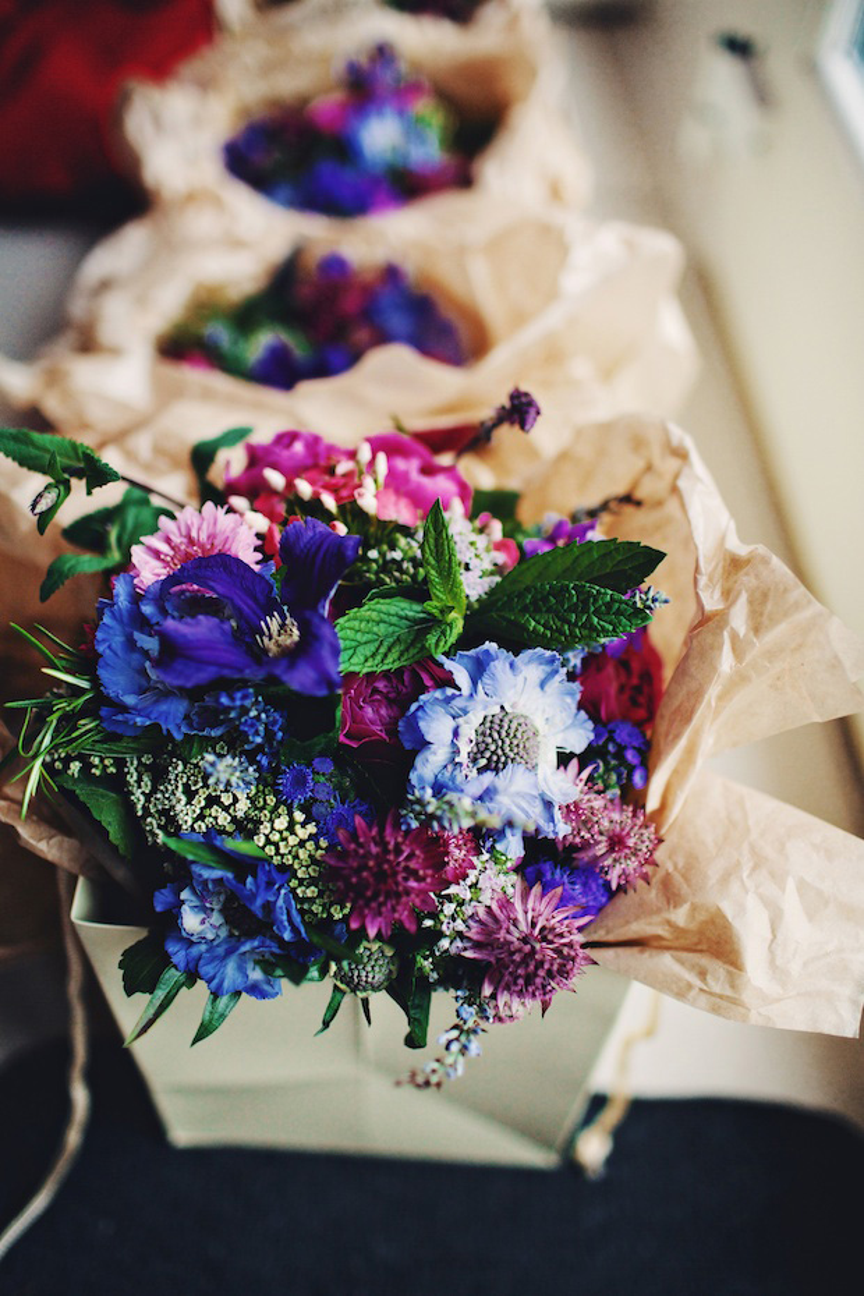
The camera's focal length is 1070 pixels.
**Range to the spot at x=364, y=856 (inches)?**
12.1 inches

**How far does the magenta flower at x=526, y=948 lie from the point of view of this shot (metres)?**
0.313 metres

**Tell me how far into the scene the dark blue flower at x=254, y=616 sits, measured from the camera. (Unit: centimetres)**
30.6 centimetres

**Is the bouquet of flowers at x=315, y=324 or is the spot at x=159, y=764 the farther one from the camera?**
The bouquet of flowers at x=315, y=324

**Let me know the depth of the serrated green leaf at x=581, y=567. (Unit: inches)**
13.3 inches

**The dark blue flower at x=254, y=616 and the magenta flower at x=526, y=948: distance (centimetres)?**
12.5 centimetres

